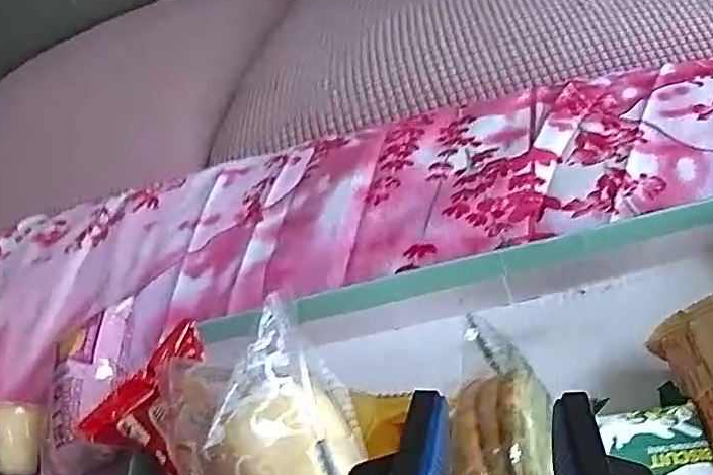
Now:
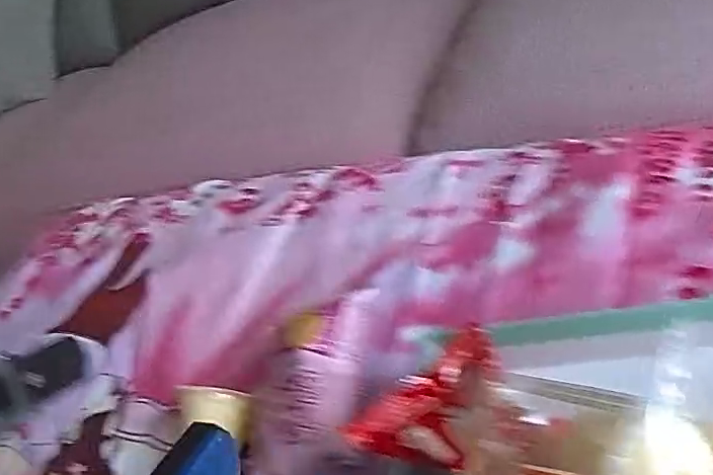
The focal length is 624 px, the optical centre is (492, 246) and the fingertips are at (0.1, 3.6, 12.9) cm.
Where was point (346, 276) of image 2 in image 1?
[124, 291]
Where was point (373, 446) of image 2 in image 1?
[101, 439]
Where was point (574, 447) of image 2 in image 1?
[210, 421]
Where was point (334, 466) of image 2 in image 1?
[96, 464]
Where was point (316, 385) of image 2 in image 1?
[75, 390]
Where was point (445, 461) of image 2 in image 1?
[147, 446]
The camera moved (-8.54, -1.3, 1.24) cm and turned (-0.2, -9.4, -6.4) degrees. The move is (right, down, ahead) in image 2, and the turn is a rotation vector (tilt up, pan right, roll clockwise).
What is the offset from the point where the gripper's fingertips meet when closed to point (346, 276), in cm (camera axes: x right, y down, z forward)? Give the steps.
In image 1: (124, 291)
Lens distortion: too large to triangulate
Depth by eye ≈ 35.8 cm
Right of the camera = (x − centre x) × depth / focal length = (346 − 492) × 35.8 / 624 = -8.4 cm
Down from the camera = (y − centre y) × depth / focal length = (276 − 246) × 35.8 / 624 = 1.7 cm
From the fingertips = (right, down, depth) − fingertips = (-8.4, 1.7, 35.8) − (0.1, 3.6, 12.9) = (-8.5, -1.9, 22.9) cm
Between the fingers? no
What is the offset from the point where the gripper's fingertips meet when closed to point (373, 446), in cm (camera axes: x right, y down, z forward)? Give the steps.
In image 1: (101, 439)
Lens distortion: too large to triangulate
Depth by eye ≈ 21.9 cm
Right of the camera ≈ -4.4 cm
Down from the camera ≈ 7.4 cm
From the fingertips = (right, down, depth) − fingertips = (-4.4, 7.4, 21.9) − (0.1, 3.6, 12.9) = (-4.5, 3.8, 9.0) cm
Between the fingers? no
